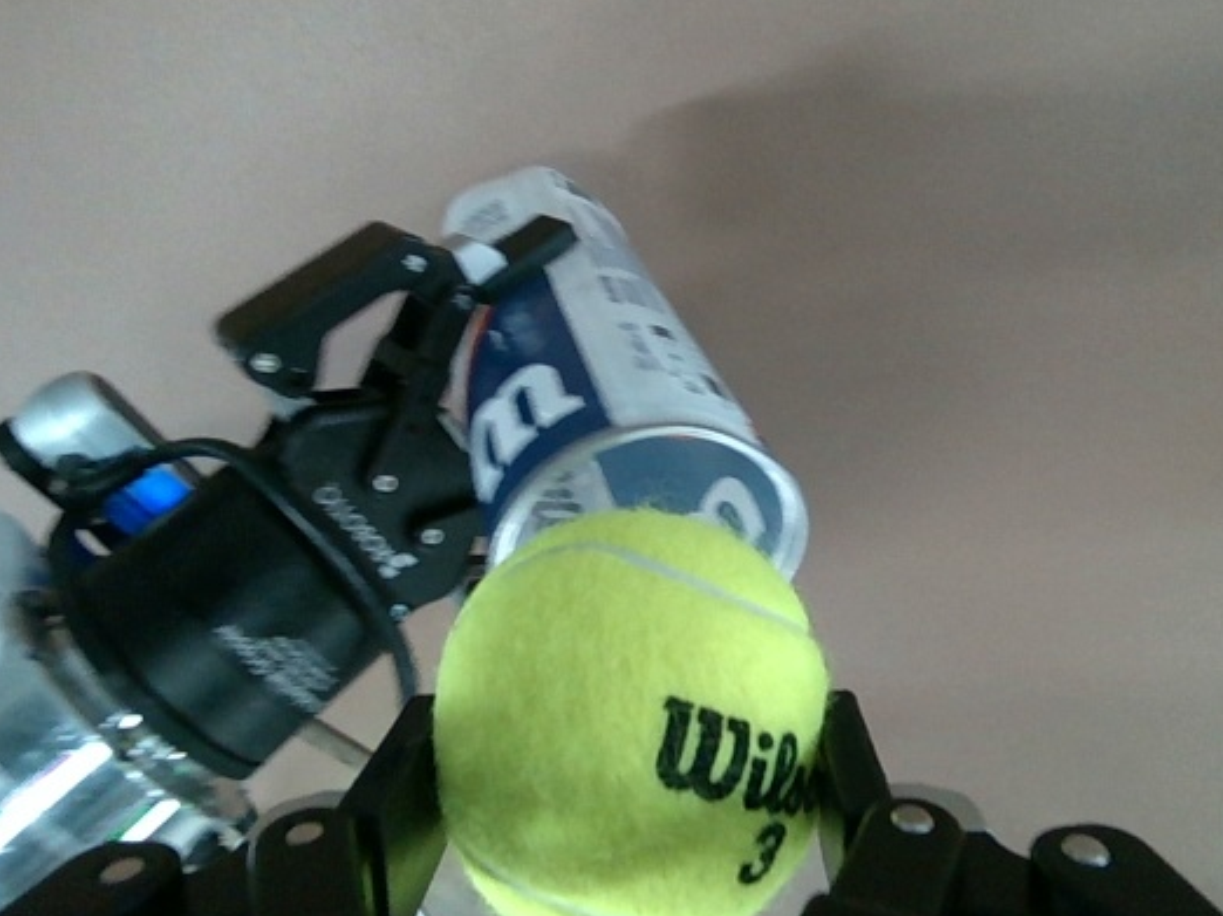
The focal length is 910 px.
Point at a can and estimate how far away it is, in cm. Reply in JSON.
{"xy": [596, 406], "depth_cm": 20.9}
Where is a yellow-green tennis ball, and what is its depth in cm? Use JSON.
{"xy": [631, 678], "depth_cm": 12.5}
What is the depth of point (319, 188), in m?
0.481
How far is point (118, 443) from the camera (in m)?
0.247
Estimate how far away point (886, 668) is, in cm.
56.6
